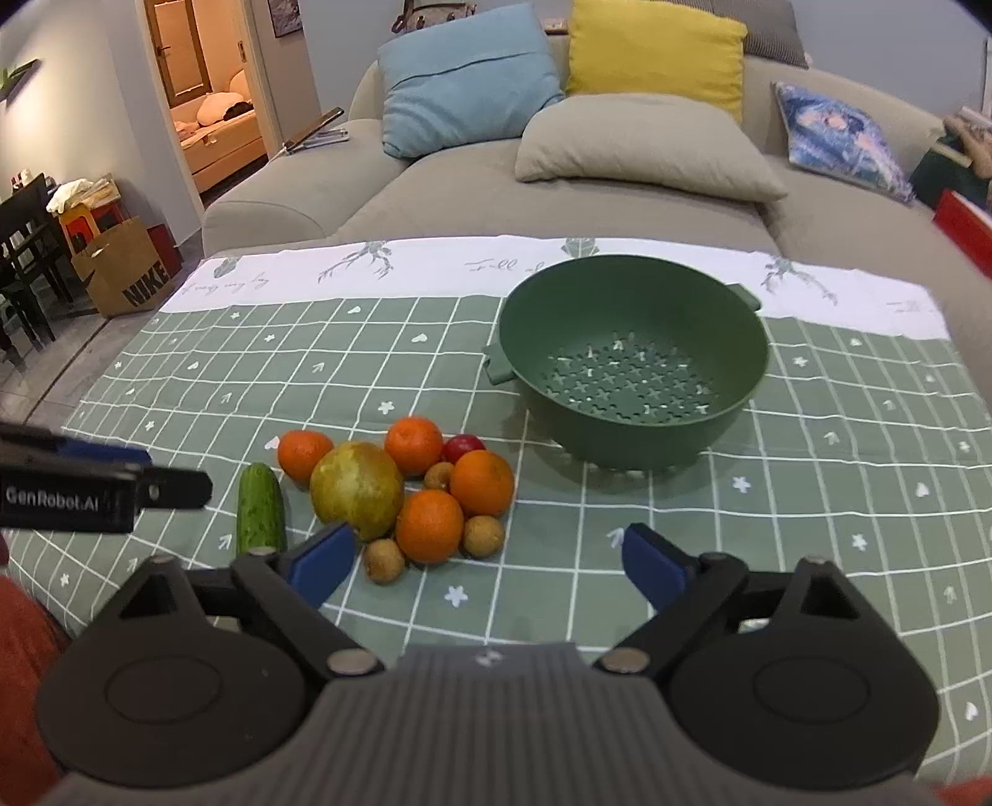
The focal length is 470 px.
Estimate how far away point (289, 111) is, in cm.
219.2
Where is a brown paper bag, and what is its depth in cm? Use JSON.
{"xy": [122, 273], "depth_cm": 139.6}
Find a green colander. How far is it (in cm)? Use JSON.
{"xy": [635, 359], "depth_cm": 39.5}
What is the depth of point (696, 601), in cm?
7.2
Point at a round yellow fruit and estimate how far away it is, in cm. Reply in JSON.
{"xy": [356, 485], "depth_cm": 27.0}
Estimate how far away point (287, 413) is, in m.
0.397
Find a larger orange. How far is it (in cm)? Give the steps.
Position in the image: (432, 521)
Edges: (429, 489), (429, 563)
Span in pixels = 563 - 489 = 74 px
Real span: about 4.5 cm
Depth = focal length * real span / span in pixels = 470 * 4.5 / 74 = 28.6 cm
